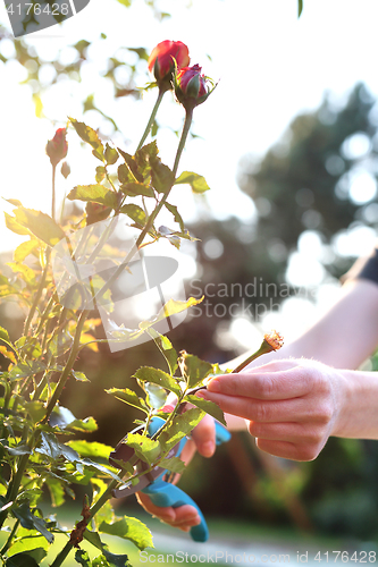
How far away does the pruning shears at column 159, row 475 sit from the point where this was shot? Say it as you would aloud.
four hundred fifty-eight millimetres
I want to know how far the blue shear handle at column 176, row 500 is from the camera. Say it as you would aloud.
five hundred twelve millimetres
